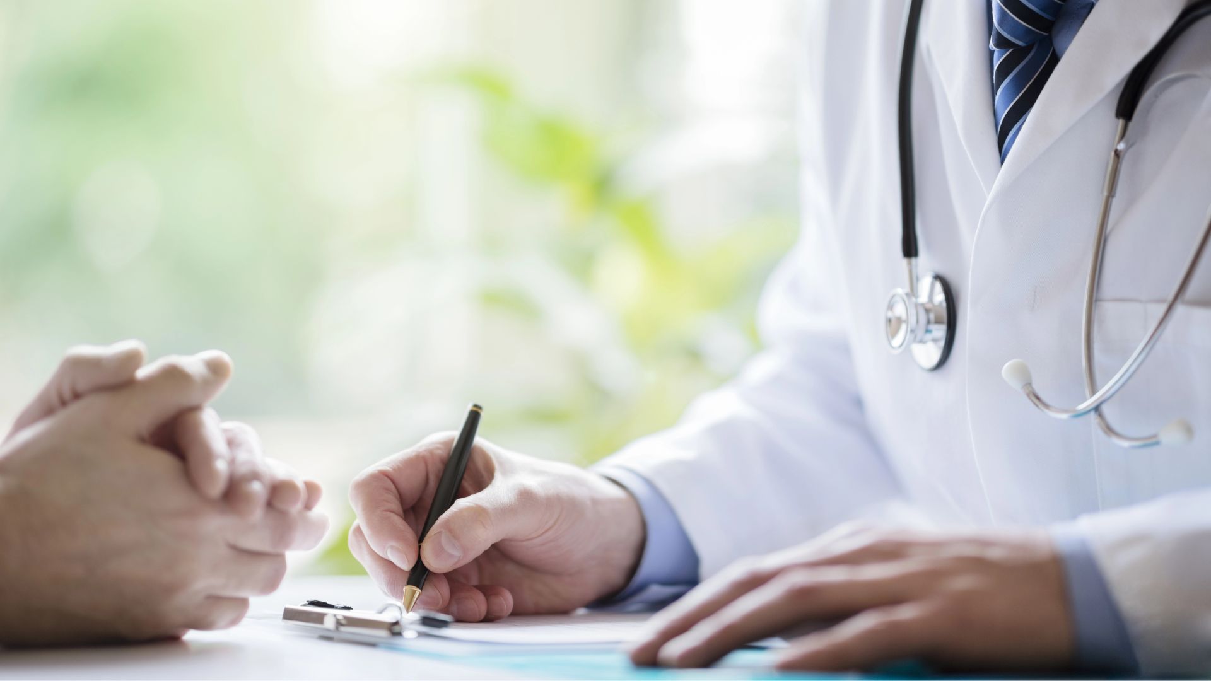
Q1. Could you estimate how far the black pen @ (x=442, y=499) is from the camera?
A) 85.1 centimetres
B) 147.6 centimetres
A1. A) 85.1 centimetres

Q2. Where along the depth axis is the metal clipboard clip, counting from the camera?
A) 73.4 centimetres
B) 34.6 centimetres
C) 50.4 centimetres
A2. A) 73.4 centimetres

Q3. For the surface at (x=738, y=506) and the surface at (x=91, y=514), which is farther from the camera?
A) the surface at (x=738, y=506)
B) the surface at (x=91, y=514)
A3. A) the surface at (x=738, y=506)

Q4. is the surface at (x=1203, y=511) nearer to camera compared to the surface at (x=912, y=108)
A) Yes
B) No
A4. A) Yes

Q5. Could you tell me how far apart the black pen @ (x=442, y=499) and the surface at (x=738, y=506) really are?
A) 36.9 centimetres
B) 25.1 centimetres
A5. B) 25.1 centimetres

Q6. What's the as-the-crow-flies distance from the surface at (x=912, y=108) to the metal clipboard clip @ (x=363, y=619)?
A) 101.5 centimetres
B) 200.9 centimetres
C) 25.9 centimetres
D) 51.3 centimetres
A6. D) 51.3 centimetres

